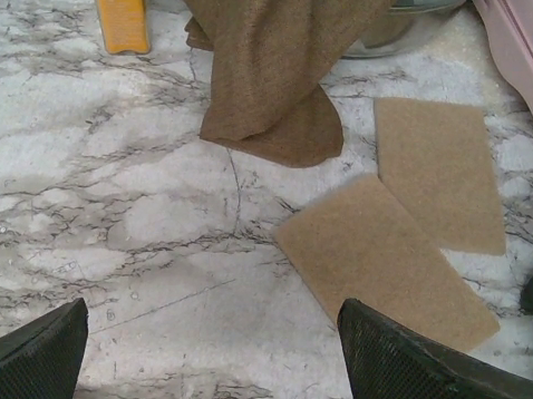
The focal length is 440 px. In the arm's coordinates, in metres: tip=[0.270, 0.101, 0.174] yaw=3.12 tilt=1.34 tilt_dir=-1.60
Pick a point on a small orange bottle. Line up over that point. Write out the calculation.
Small orange bottle: at (122, 8)
Going straight down, the gripper lands at: (206, 396)
Gap right in the image: about -0.075 m
Gap up in the image: about 0.307 m
Image right, in the arm's axes = (cos(yaw), sin(yaw)) = (cos(3.12), sin(3.12)) = (-1.000, 0.022)
Image up, in the arm's axes = (-sin(yaw), cos(yaw)) = (-0.022, -1.000)
Move = gap right * image right + gap up * image up = -0.075 * (-1.000, 0.022) + 0.307 * (-0.022, -1.000) = (0.068, -0.309) m
New position = tip + move = (0.270, 0.101) + (0.068, -0.309) = (0.338, -0.208) m
Distance to move = sqrt(0.068^2 + (-0.309)^2) = 0.316 m
Lined up already (within 0.02 m)? 0.316 >= 0.02, so no
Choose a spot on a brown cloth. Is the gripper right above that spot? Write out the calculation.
Brown cloth: at (275, 41)
Going straight down, the gripper lands at: (206, 396)
Gap right in the image: about 0.045 m
Gap up in the image: about 0.214 m
Image right, in the arm's axes = (cos(yaw), sin(yaw)) = (cos(3.12), sin(3.12)) = (-1.000, 0.022)
Image up, in the arm's axes = (-sin(yaw), cos(yaw)) = (-0.022, -1.000)
Move = gap right * image right + gap up * image up = 0.045 * (-1.000, 0.022) + 0.214 * (-0.022, -1.000) = (-0.050, -0.213) m
New position = tip + move = (0.270, 0.101) + (-0.050, -0.213) = (0.220, -0.112) m
Distance to move = sqrt((-0.050)^2 + (-0.213)^2) = 0.219 m
Lined up (within 0.02 m)? 0.219 >= 0.02, so no
